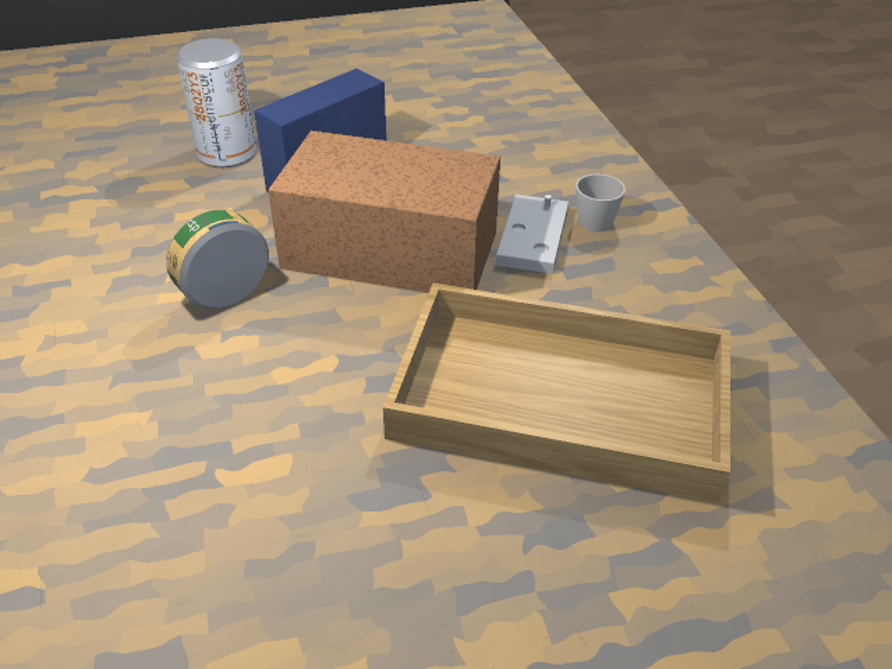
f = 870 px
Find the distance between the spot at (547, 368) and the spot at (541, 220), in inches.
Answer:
8 inches
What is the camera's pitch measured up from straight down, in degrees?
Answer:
48°
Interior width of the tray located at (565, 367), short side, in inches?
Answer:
5 inches
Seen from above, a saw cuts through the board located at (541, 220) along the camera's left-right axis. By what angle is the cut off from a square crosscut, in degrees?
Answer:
13°
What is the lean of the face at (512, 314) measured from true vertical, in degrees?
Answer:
0°
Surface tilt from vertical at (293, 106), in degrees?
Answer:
90°
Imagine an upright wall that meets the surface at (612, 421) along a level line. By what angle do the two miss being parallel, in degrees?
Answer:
90°
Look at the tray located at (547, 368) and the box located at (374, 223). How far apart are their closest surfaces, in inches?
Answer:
1 inch
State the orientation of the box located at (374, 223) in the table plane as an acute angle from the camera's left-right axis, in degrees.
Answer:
14°
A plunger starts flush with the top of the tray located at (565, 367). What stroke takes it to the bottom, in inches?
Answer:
1 inch
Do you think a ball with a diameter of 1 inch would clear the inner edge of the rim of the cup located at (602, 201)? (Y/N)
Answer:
Y
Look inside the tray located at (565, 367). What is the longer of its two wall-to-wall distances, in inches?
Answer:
9 inches
